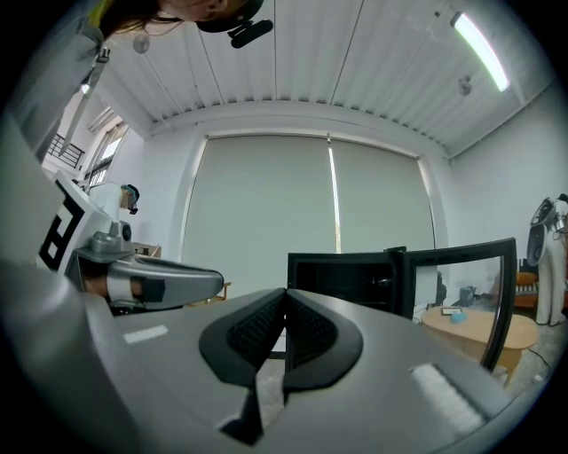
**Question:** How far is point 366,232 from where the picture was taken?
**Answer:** 1.40 m.

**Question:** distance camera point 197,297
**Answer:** 0.10 m.

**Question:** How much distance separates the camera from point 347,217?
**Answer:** 1.43 m.

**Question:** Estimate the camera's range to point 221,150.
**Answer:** 1.57 m.

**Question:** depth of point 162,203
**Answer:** 1.21 m.

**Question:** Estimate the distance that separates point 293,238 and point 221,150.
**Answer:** 1.50 m.

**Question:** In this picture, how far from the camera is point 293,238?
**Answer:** 1.38 m.

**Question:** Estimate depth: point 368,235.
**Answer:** 1.40 m.

